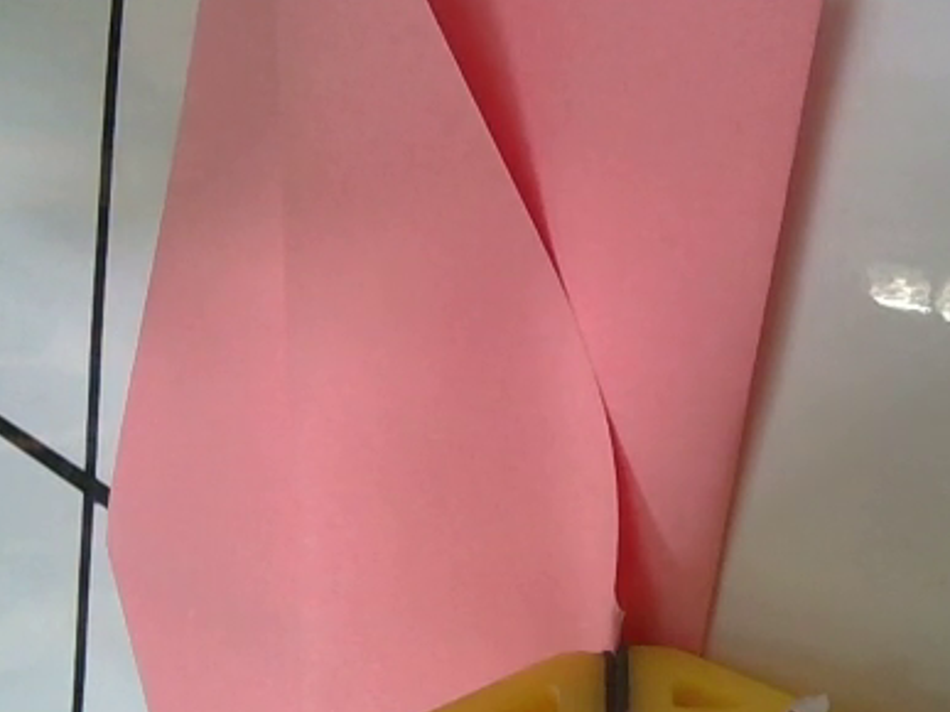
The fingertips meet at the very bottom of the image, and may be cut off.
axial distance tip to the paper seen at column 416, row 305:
24 mm
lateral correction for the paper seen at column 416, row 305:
left
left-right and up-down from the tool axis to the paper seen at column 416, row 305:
21 mm to the left / 31 mm up
